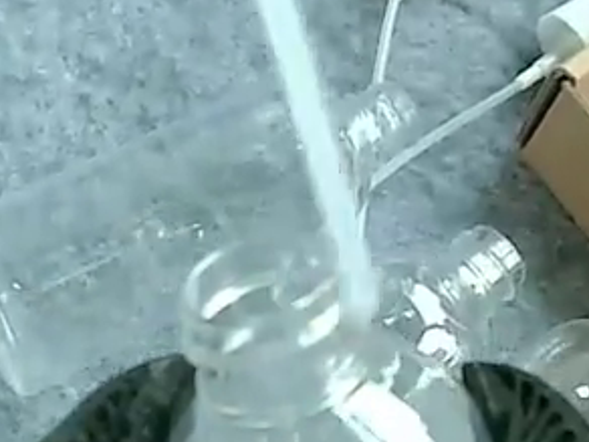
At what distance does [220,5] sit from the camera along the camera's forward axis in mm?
258

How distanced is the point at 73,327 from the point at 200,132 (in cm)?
6.0

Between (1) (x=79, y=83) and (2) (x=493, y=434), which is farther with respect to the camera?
(1) (x=79, y=83)

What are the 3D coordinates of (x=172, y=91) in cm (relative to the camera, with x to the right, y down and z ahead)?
(-3.3, -3.5, 24.7)

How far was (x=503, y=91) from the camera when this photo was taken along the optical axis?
0.248m

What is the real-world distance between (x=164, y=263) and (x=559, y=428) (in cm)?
14.1

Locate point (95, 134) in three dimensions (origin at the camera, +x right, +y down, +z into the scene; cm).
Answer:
(-5.2, -2.3, 24.2)

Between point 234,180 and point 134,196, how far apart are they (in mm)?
26

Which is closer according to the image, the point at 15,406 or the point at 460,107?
the point at 15,406

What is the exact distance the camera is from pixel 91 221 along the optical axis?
233mm

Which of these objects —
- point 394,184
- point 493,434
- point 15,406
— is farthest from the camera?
point 394,184

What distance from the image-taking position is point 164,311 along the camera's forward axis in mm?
225

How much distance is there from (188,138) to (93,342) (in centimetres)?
5.8

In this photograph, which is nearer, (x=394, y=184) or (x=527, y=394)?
(x=527, y=394)

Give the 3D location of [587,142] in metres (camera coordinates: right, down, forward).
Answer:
(0.069, -0.018, 0.209)

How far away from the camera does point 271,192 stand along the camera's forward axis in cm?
23.8

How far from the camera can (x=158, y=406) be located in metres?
0.112

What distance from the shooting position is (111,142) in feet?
0.792

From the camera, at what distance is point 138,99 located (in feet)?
0.808

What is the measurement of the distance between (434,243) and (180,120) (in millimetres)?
75

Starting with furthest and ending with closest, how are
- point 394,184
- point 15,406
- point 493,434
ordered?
point 394,184, point 15,406, point 493,434

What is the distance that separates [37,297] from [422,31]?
12.7 centimetres

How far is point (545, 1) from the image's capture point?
263mm
